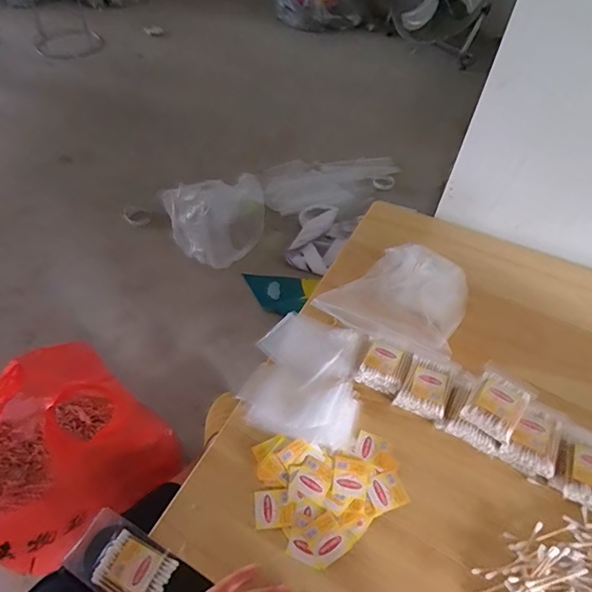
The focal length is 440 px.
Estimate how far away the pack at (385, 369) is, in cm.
59.6
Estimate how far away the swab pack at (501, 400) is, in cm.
54.2
